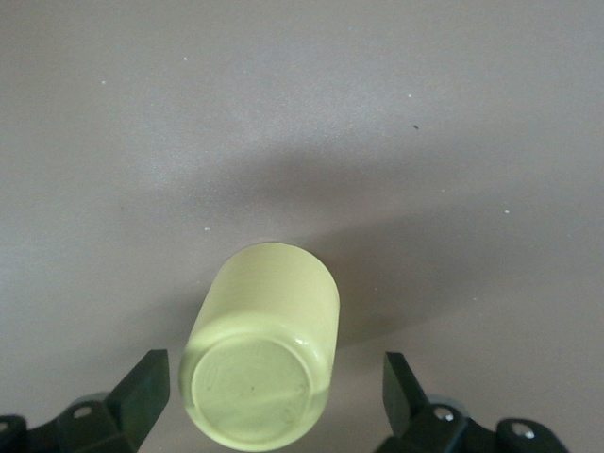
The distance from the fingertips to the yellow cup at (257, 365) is 4 cm.
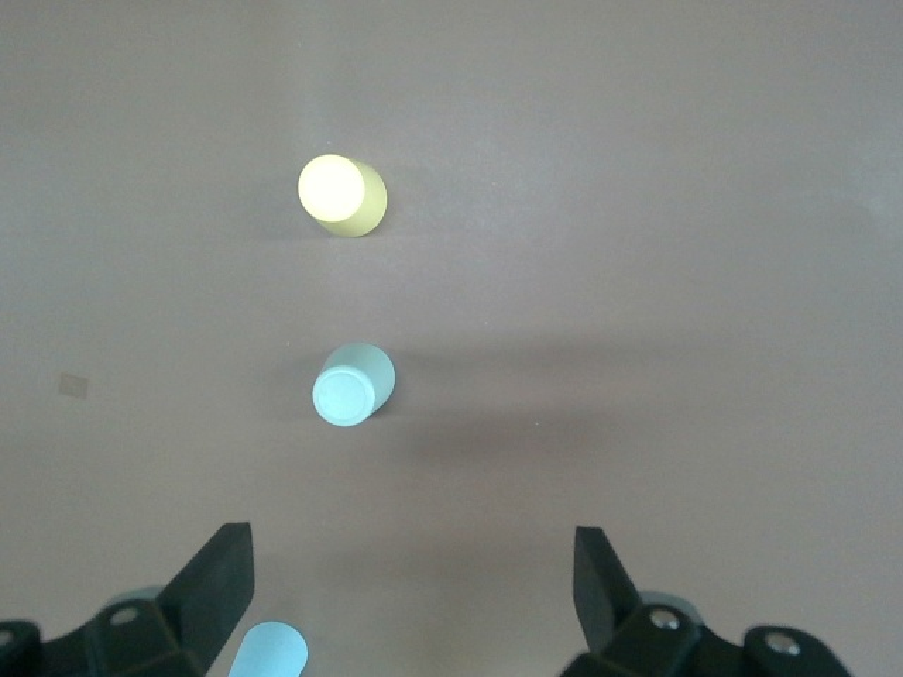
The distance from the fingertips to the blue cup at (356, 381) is 33 cm.
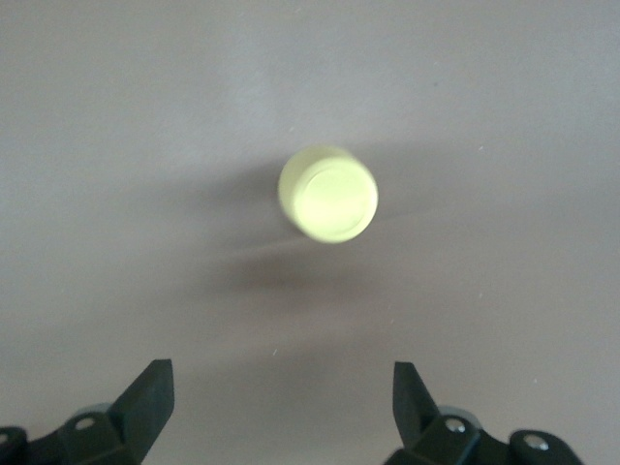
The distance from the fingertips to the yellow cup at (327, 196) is 12 cm.
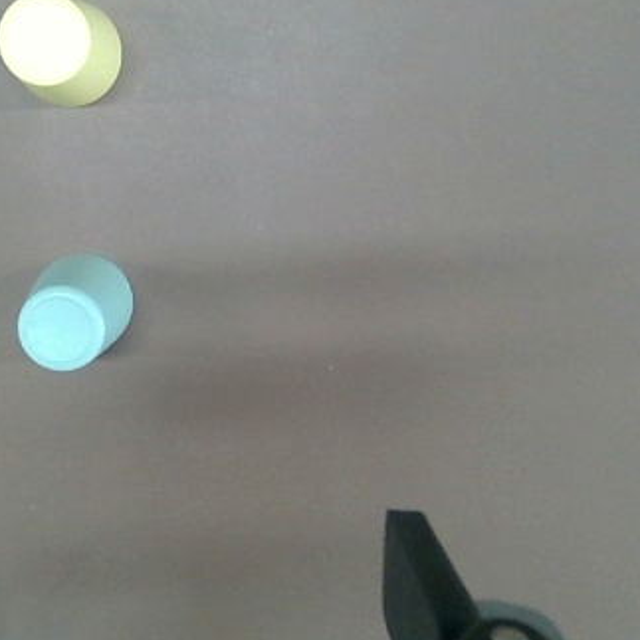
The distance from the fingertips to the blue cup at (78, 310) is 34 cm.
